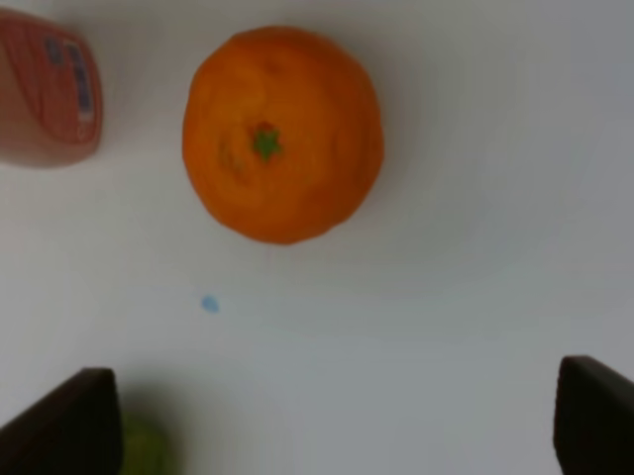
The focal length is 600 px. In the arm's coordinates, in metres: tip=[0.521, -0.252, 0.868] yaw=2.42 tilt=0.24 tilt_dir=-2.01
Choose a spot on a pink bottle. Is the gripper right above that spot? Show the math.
Pink bottle: at (50, 76)
Where the gripper would land: (347, 262)
Error right in the picture ~ -0.104 m
Error up in the picture ~ 0.074 m
Picture right, in the arm's axes = (cos(yaw), sin(yaw)) = (cos(2.42), sin(2.42)) = (-0.751, 0.661)
Picture up, in the arm's axes = (-sin(yaw), cos(yaw)) = (-0.661, -0.751)
Move = error right * picture right + error up * picture up = -0.104 * (-0.751, 0.661) + 0.074 * (-0.661, -0.751) = (0.029, -0.124) m
New position = tip + move = (0.521, -0.252) + (0.029, -0.124) = (0.550, -0.376) m
Length of the move = sqrt(0.029**2 + (-0.124)**2) = 0.127 m
Lined up (within 0.02 m)? 0.127 >= 0.02, so no
